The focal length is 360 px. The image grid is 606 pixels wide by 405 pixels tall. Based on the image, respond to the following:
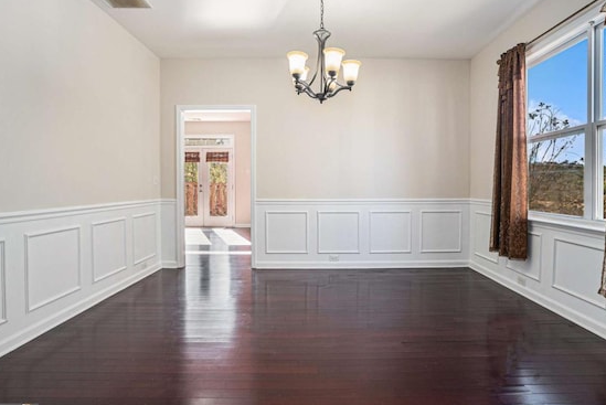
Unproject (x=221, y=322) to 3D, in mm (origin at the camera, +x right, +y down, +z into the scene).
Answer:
(-685, 1015, 3088)

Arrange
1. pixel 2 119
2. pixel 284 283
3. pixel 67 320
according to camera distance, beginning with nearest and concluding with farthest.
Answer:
1. pixel 2 119
2. pixel 67 320
3. pixel 284 283

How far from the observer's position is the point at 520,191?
350 cm

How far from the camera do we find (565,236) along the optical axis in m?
3.01

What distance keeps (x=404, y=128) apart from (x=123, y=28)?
3672mm

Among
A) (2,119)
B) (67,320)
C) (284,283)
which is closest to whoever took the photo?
(2,119)

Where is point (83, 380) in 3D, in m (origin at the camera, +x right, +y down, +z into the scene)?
(-1.31, 1.06, 2.24)

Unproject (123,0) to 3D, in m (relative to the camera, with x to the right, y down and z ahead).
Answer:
(-1.72, -1.94, 3.45)

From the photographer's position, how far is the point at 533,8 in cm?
338

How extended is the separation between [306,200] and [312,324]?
224cm

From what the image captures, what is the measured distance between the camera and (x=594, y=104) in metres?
2.76

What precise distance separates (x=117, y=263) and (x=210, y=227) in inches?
213

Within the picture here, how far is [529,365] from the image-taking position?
2288mm

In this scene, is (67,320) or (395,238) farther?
(395,238)

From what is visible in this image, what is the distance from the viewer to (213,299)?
12.2 feet

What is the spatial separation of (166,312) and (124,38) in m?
3.09

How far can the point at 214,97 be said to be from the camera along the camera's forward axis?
4963mm

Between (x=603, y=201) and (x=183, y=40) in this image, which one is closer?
(x=603, y=201)

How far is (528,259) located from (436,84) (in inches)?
103

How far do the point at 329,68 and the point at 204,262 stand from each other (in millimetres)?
3627

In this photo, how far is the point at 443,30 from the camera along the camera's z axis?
395 cm

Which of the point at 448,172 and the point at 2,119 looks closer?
the point at 2,119

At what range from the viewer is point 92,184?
11.8ft
